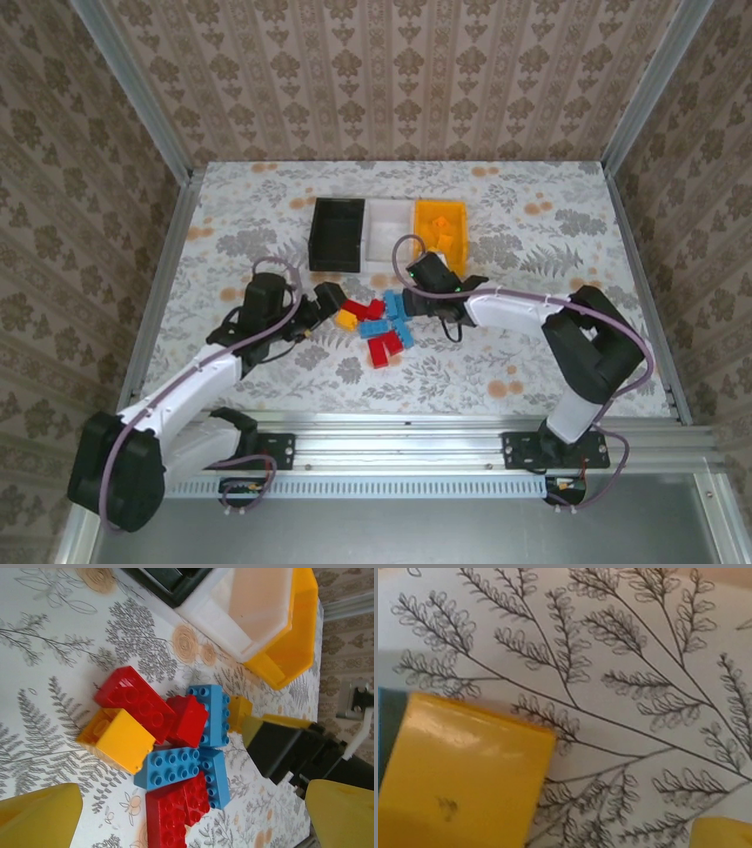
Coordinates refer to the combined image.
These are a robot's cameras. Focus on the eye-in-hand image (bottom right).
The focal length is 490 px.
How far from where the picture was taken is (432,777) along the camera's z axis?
0.327 ft

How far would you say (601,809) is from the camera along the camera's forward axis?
131 millimetres

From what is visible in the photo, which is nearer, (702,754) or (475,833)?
(475,833)

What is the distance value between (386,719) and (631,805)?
2.58 inches

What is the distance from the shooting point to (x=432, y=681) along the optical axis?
5.18 inches

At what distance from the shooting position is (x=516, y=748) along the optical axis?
0.325ft

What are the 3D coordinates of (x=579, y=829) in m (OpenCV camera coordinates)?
(0.004, 0.031, 0.131)

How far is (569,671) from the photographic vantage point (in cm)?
13.1

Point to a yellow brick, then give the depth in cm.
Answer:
(460, 808), 9.9 cm

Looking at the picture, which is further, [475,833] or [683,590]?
[683,590]

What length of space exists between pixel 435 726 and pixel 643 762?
0.057 metres

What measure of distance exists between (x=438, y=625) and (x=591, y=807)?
0.209 feet

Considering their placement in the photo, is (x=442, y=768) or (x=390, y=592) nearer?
(x=442, y=768)

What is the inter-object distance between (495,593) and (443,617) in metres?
0.016

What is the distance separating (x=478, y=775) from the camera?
99 mm

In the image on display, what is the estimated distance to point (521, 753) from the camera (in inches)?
3.90

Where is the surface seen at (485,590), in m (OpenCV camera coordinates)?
(-0.022, -0.033, 0.132)

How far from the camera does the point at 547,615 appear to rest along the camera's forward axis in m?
0.132
